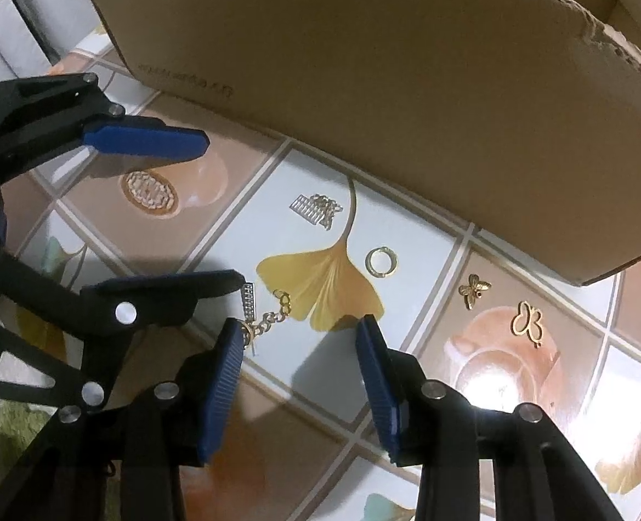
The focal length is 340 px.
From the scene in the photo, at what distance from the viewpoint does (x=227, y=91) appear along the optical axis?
14.8cm

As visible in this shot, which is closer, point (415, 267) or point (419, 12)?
point (419, 12)

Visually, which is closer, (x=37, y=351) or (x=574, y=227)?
(x=37, y=351)

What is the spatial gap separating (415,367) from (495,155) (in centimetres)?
7.6

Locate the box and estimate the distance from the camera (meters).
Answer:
(412, 65), 0.088 meters

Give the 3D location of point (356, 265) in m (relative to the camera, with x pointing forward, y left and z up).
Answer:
(0.140, -0.015, -0.002)

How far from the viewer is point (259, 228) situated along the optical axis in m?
0.14

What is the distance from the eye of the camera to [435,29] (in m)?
0.07

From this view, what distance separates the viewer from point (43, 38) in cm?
67.8

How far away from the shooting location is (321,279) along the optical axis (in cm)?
13.7

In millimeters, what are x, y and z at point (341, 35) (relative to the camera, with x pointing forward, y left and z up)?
(89, -8, 71)

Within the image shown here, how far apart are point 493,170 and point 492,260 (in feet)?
0.16

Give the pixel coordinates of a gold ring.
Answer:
[380, 262]

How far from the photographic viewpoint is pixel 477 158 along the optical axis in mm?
109

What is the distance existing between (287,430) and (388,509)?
0.05 m

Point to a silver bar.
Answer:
[248, 299]

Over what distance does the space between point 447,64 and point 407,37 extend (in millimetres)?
14

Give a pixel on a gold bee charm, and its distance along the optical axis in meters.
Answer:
(474, 291), 0.136 meters

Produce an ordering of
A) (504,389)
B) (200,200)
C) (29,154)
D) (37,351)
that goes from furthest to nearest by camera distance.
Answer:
(200,200), (504,389), (29,154), (37,351)

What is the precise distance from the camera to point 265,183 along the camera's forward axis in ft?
0.50

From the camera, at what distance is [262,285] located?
0.14m
